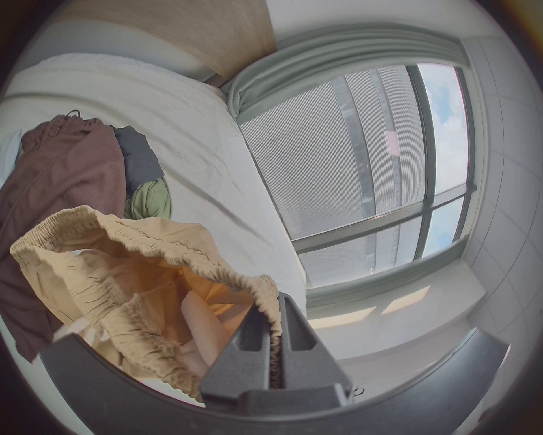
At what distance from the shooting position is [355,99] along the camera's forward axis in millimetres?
854

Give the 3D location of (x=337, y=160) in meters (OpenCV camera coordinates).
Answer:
(0.562, -0.490, 1.137)

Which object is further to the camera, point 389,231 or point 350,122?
point 389,231

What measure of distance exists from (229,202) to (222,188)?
0.07m

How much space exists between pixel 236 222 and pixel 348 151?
1.10 m

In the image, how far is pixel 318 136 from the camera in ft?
3.47

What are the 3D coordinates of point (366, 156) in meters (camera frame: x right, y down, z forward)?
(0.824, -0.534, 1.080)

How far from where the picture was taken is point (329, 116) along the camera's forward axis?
0.96m

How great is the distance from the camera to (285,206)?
141.4cm

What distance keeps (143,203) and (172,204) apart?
0.252 ft

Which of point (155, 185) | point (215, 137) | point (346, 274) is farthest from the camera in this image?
point (346, 274)

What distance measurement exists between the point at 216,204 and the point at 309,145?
0.95 m

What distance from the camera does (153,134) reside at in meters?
0.30

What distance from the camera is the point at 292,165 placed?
1.21 meters

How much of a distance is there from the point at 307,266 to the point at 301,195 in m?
0.84

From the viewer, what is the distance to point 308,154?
1.14 meters

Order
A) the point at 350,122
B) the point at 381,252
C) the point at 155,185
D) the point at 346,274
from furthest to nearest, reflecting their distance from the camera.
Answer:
the point at 346,274, the point at 381,252, the point at 350,122, the point at 155,185

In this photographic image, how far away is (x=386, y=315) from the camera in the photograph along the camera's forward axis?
1379mm

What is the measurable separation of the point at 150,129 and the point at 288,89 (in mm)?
874

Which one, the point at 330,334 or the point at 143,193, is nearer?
the point at 143,193

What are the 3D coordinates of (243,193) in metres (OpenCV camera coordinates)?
(-0.146, -0.129, 0.751)

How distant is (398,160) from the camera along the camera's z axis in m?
1.04
